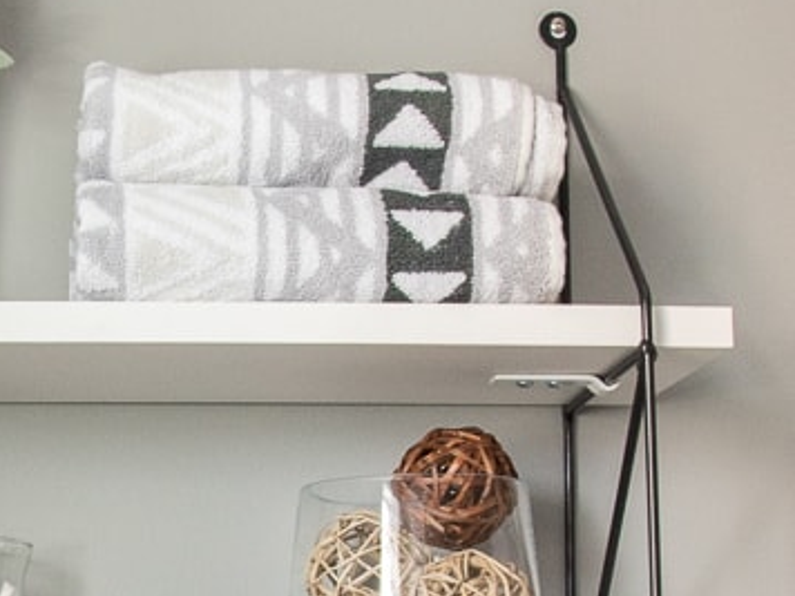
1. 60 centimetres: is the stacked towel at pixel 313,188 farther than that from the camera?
Yes.
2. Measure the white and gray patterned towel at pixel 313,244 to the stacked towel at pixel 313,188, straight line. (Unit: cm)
Approx. 4 centimetres.
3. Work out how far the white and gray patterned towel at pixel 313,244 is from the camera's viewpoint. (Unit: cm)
Approx. 114 centimetres.
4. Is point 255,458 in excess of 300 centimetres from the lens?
No.
